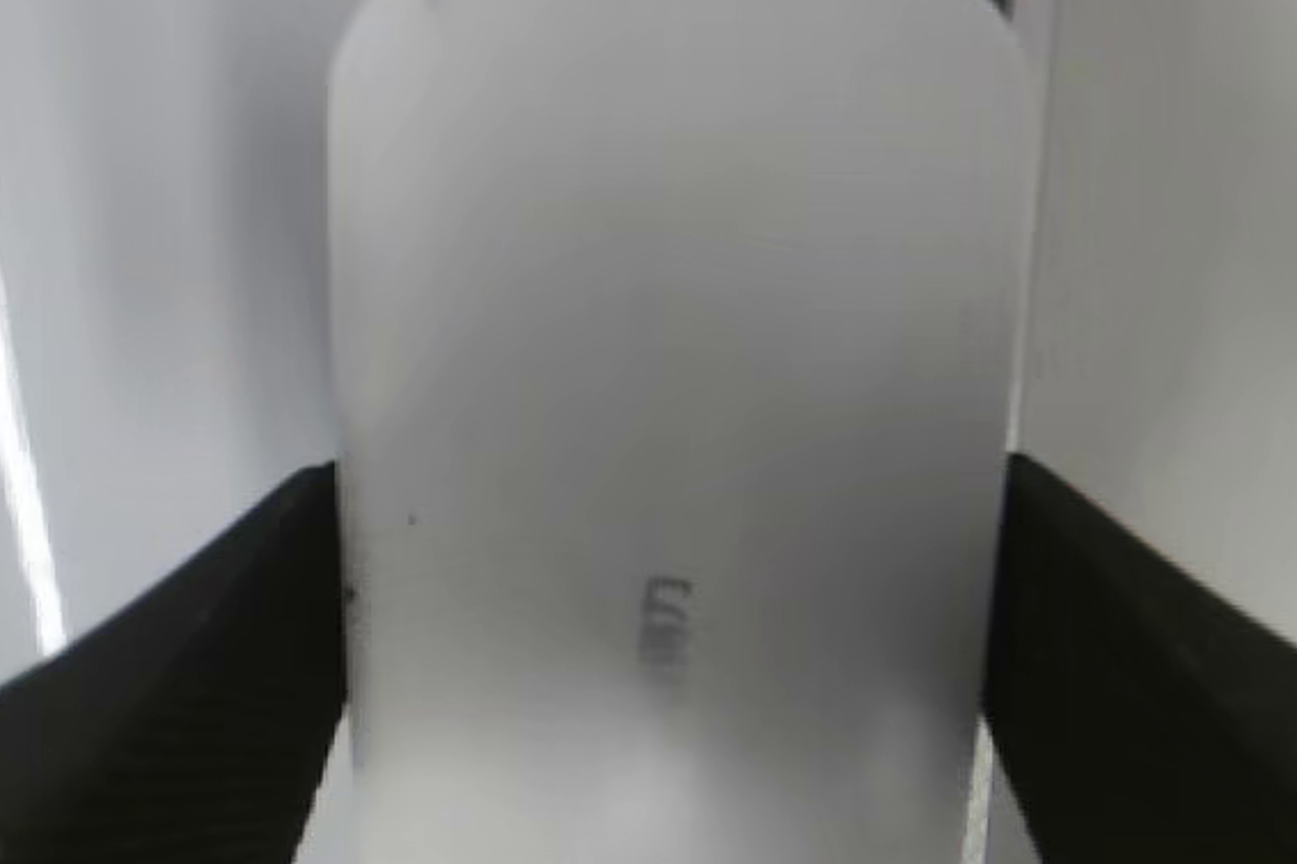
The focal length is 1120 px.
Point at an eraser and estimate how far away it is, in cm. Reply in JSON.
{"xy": [665, 250], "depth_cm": 10.0}
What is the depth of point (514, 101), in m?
0.099
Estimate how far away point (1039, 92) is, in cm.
12.5
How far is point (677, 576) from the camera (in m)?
0.101
